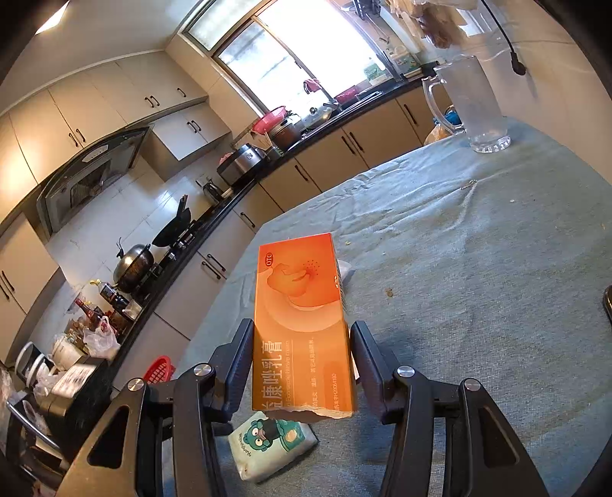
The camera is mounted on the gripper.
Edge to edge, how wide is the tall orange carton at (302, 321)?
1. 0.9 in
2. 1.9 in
2
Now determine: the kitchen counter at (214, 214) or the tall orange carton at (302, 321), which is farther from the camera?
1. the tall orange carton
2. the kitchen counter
2
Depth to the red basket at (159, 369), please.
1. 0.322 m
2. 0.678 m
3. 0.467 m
3
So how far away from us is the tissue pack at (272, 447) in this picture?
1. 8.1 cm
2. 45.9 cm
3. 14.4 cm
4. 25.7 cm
3
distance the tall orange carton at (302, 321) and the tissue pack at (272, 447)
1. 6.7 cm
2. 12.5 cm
2
